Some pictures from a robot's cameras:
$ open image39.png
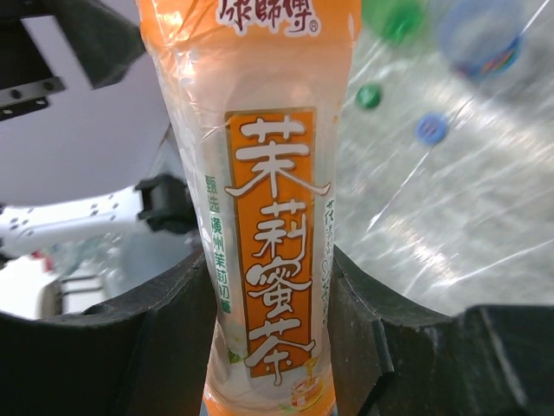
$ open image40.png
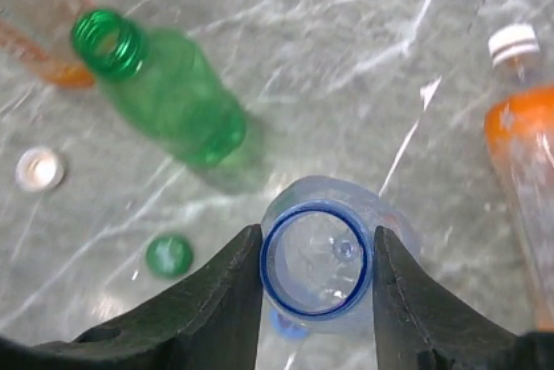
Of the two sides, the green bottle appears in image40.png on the left.
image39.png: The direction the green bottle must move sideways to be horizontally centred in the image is left.
